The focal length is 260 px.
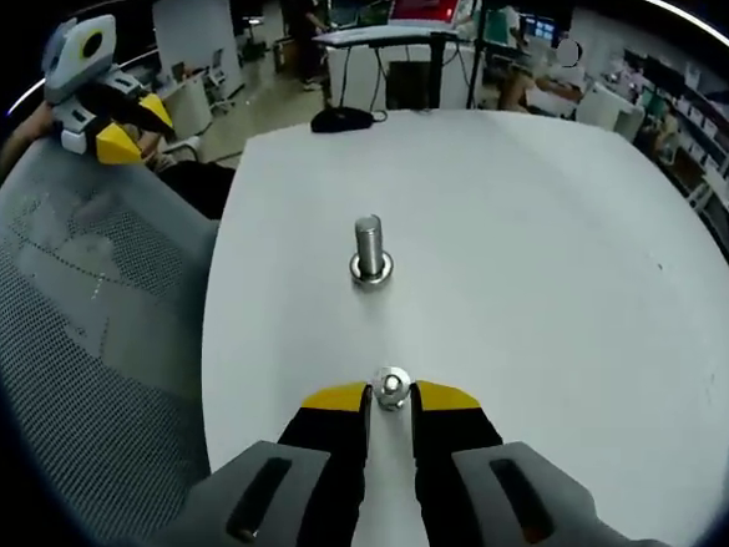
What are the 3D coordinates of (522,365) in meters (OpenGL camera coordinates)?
(0.131, -0.078, -0.182)

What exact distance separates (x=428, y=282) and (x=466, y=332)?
0.058 metres

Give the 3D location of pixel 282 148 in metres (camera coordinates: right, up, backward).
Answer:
(-0.144, 0.213, -0.403)

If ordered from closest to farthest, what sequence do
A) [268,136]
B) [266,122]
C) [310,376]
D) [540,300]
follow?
[310,376] → [540,300] → [268,136] → [266,122]

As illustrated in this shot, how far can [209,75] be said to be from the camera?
8.121ft

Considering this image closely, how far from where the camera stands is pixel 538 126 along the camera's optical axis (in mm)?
466

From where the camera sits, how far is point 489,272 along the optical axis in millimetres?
237

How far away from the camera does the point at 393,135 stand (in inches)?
15.86

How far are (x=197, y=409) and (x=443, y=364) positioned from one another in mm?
233

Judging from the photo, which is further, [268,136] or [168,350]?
[268,136]

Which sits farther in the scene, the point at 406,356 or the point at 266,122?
the point at 266,122

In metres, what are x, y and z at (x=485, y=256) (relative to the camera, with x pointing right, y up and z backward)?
(0.122, 0.017, -0.248)

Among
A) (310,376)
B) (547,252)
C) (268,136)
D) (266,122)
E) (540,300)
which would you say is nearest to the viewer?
(310,376)

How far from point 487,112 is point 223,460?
746mm

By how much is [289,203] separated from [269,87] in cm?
450.0

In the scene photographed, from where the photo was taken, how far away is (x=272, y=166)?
368 millimetres

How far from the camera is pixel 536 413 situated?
157 mm

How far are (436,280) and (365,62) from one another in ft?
6.922

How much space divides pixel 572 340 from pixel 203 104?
4.067 m

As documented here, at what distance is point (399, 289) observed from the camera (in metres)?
0.232

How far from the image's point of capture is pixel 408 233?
0.269m

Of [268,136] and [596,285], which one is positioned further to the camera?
[268,136]

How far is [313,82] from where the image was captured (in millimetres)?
3108
